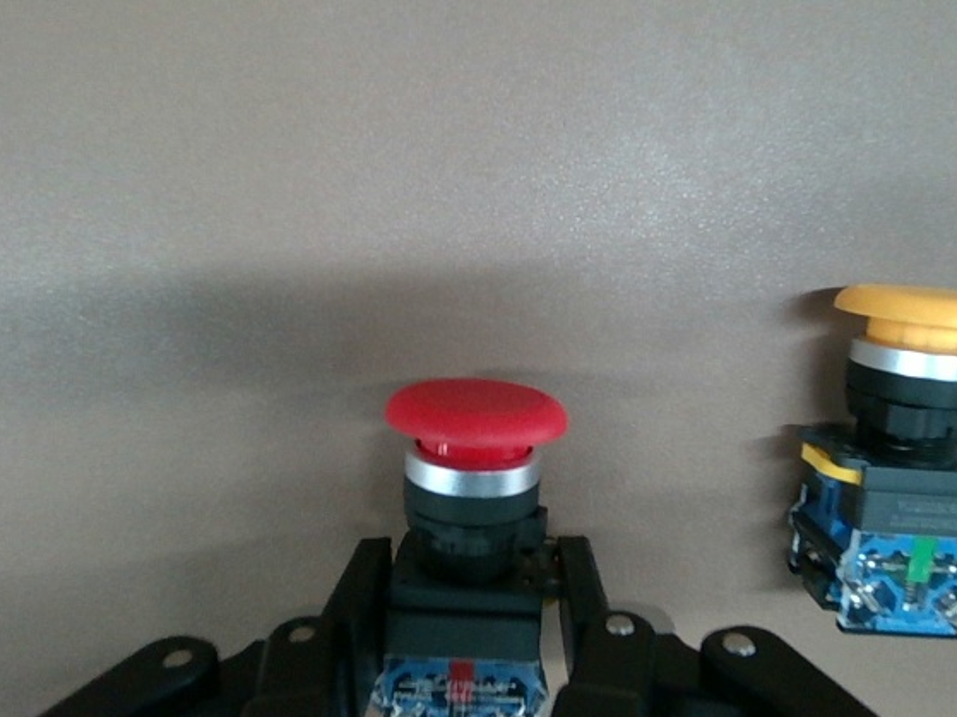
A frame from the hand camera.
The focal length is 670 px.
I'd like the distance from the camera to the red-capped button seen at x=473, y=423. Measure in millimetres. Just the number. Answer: 131
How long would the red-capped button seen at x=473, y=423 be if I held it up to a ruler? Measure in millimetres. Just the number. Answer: 36
